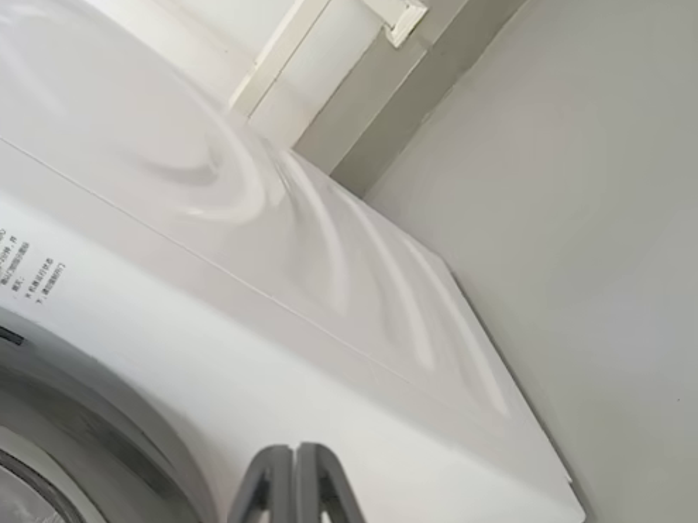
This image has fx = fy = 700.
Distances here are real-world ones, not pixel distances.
What distance separates pixel <392, 138> from pixel <443, 303>? Round it.
Answer:
About 51 cm
Tell me how far it is between pixel <419, 423> and pixel <333, 61>. Round it.
Answer:
About 93 cm
Next: pixel <443, 303> or pixel <392, 138>, which is closer to the camera?
Answer:
Pixel <443, 303>
how far away is pixel <14, 268> from the camera in this shot
Round it.
Answer:
About 35 cm
Identify whichever of pixel <677, 360> and pixel <419, 423> lies farther from the camera.
Answer:
Pixel <677, 360>
